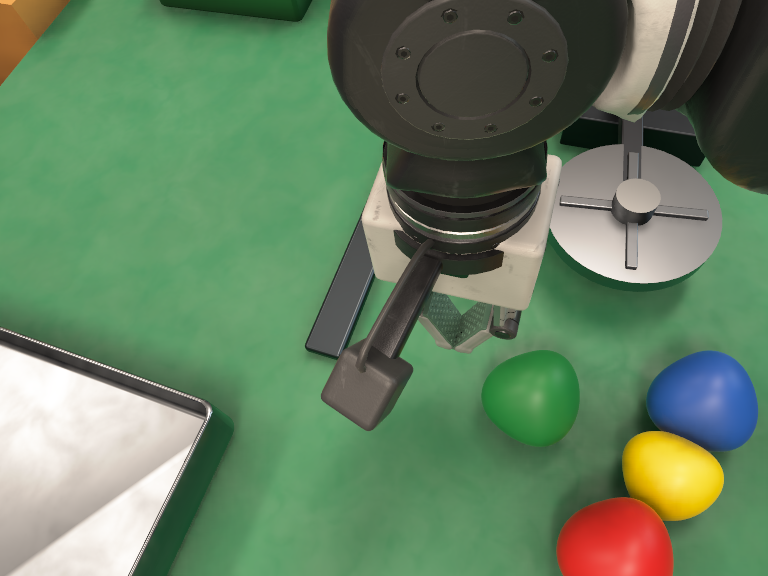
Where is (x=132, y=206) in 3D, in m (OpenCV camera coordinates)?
(-0.260, -0.084, 0.583)

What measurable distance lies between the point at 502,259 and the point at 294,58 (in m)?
0.523

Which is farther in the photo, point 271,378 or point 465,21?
point 271,378

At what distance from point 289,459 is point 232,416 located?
0.205 feet

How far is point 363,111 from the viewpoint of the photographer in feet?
0.499

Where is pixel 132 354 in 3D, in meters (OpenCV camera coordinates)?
(-0.225, 0.060, 0.504)

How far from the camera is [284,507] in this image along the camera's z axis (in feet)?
1.413

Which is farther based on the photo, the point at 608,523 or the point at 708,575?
the point at 708,575

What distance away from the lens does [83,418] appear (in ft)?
1.568

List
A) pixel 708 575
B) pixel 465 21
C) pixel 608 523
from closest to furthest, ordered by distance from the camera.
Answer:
pixel 465 21 → pixel 608 523 → pixel 708 575

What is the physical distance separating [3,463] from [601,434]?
0.484 m

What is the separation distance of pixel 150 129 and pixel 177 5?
0.203 m

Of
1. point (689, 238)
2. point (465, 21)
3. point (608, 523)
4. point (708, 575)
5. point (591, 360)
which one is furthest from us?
point (591, 360)

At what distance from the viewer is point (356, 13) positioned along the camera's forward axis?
12.6 cm

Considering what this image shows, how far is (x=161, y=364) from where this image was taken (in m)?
0.497

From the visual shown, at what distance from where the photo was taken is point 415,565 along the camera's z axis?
0.403 metres

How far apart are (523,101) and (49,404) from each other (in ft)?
1.625

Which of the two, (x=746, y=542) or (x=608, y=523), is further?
(x=746, y=542)

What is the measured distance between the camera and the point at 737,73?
127 mm

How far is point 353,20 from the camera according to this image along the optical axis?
0.418ft

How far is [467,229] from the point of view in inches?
8.27

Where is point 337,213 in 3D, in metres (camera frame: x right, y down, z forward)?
(-0.045, -0.073, 0.551)

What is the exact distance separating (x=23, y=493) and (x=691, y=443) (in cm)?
50.7
